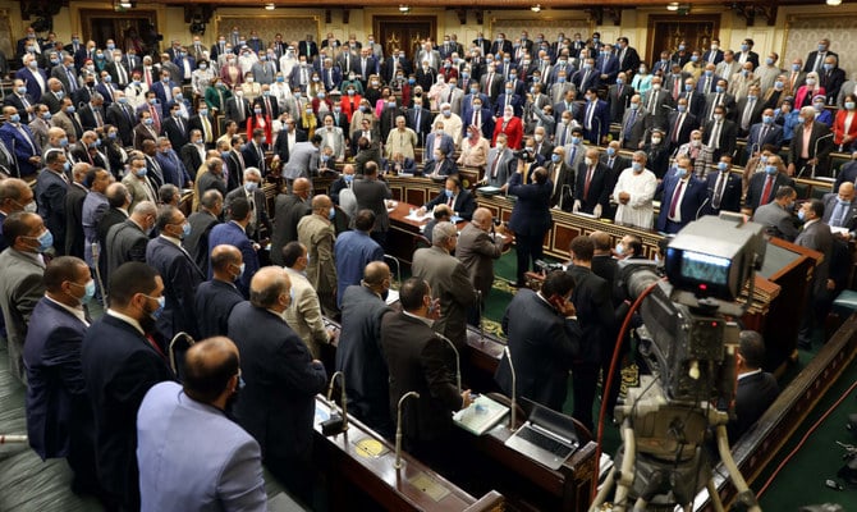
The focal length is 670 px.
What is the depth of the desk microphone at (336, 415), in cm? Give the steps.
Edges: (332, 373), (337, 435)
Real size parallel to the image plane ~ 35.2 cm
Size in pixels = sqrt((337 - 332)**2 + (435 - 373)**2) = 62 px
Depth = focal length * real size / size in pixels = 670 * 35.2 / 62 = 380.4 cm
